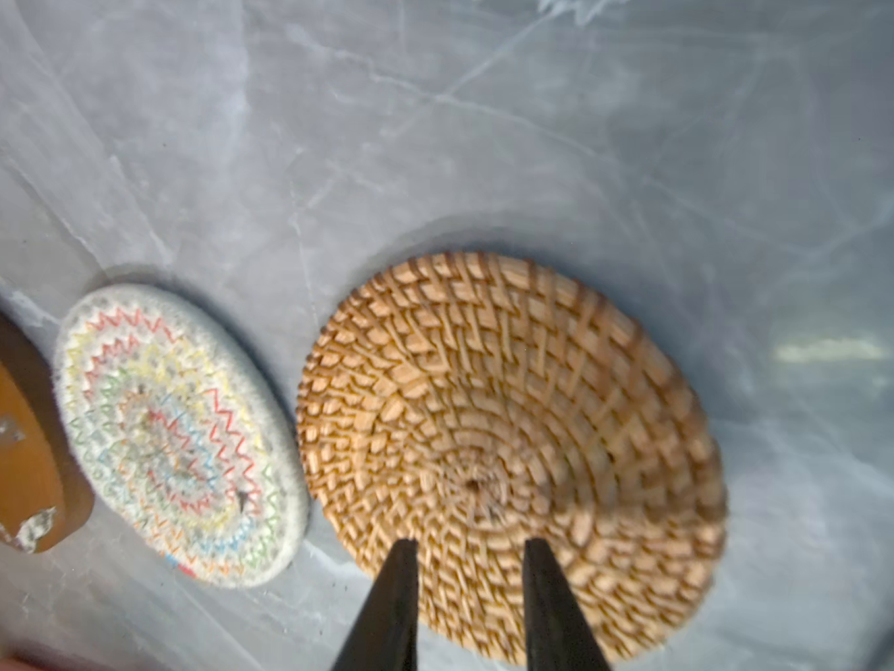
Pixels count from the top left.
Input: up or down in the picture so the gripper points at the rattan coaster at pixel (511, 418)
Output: Up
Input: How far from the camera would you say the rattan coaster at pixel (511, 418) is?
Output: 102 mm
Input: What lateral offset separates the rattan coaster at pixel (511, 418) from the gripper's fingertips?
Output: 9 mm to the right
